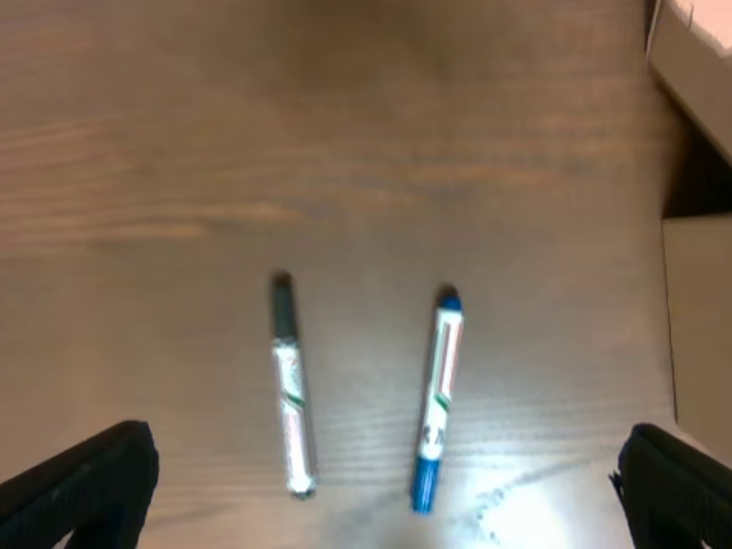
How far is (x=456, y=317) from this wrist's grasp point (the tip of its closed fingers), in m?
0.21

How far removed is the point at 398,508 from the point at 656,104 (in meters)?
0.30

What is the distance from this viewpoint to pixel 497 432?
318 mm

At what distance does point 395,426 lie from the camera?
0.32 metres

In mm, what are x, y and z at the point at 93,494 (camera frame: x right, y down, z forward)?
(-43, 35, 79)

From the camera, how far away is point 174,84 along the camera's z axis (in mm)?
307

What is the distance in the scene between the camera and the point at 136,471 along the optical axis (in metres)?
0.09

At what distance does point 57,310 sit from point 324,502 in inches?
8.49

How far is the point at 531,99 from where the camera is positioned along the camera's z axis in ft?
0.97

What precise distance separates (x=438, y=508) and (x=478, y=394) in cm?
8.3

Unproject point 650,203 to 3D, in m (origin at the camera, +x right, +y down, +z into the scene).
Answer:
(0.175, -0.044, 0.297)

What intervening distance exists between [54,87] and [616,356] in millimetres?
391

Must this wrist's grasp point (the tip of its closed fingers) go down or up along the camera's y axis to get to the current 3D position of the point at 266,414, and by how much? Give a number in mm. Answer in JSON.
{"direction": "down", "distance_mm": 57}

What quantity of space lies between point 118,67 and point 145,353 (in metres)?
0.18

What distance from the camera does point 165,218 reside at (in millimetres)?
316

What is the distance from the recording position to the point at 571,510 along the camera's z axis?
0.32 metres

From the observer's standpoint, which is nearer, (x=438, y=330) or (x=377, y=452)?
(x=438, y=330)

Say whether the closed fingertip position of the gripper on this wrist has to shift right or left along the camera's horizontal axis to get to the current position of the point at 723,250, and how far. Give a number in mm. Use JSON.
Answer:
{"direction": "right", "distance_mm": 177}

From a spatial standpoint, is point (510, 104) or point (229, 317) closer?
point (510, 104)

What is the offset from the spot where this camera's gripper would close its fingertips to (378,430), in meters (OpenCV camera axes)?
(0.006, 0.068, 0.227)

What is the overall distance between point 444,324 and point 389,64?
0.524ft

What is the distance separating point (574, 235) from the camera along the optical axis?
30.2cm

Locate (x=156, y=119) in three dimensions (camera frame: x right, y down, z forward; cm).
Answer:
(-13.0, -9.6, 31.0)

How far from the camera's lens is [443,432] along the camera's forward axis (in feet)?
1.00
